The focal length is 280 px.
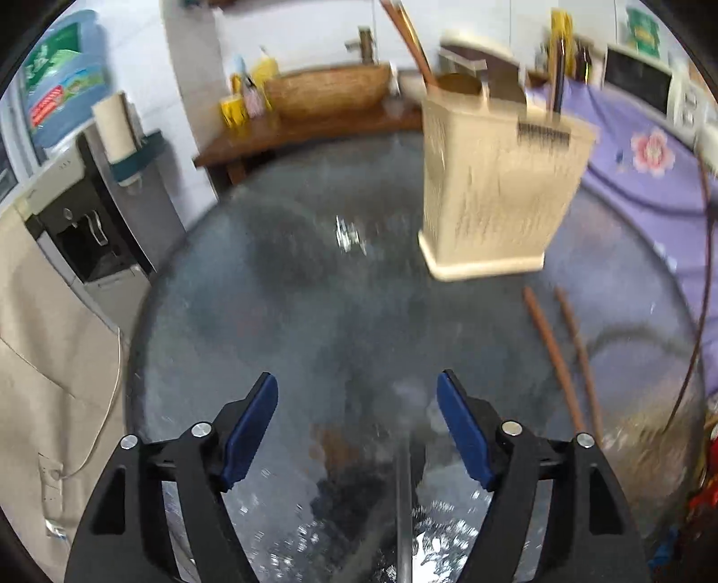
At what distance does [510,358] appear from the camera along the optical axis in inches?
7.51

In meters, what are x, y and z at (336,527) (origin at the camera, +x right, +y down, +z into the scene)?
(-0.014, 0.142, 0.130)

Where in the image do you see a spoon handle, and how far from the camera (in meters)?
(403, 502), 0.138 meters

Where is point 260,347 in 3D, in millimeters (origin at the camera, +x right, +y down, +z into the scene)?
(-80, 38, 216)

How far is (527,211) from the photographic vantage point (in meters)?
0.19

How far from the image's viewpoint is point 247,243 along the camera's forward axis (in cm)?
30.3

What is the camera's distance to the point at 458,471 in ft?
0.48

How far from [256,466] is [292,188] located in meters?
0.36

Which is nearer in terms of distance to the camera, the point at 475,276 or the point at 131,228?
the point at 475,276

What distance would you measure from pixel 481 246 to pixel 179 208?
0.93 m

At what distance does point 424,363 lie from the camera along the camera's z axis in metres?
0.20

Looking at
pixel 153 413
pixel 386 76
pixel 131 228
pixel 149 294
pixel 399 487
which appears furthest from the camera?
pixel 386 76

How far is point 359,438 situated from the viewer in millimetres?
167

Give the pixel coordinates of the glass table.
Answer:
(292,323)

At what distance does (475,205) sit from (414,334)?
11.1 cm

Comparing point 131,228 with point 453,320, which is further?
point 131,228

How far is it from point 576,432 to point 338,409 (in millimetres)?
187

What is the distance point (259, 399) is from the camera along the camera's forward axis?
93mm

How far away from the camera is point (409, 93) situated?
0.60m
